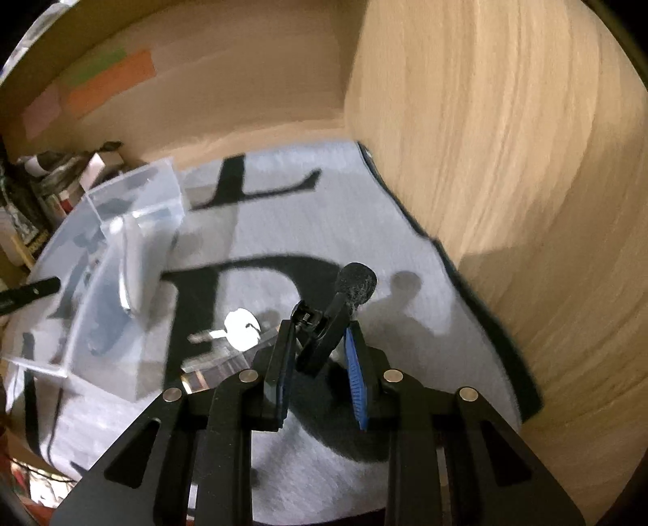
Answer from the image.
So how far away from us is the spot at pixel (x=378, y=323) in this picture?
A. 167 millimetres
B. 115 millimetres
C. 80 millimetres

A.

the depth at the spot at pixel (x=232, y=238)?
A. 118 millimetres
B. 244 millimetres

B.

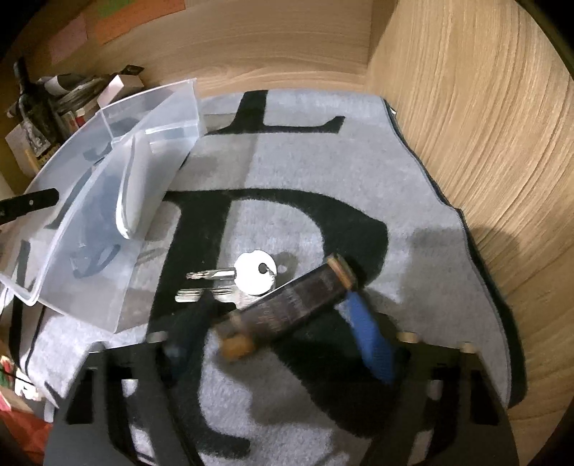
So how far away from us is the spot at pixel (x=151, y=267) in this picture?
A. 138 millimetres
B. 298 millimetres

A.

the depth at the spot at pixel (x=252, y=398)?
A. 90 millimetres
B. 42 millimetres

A.

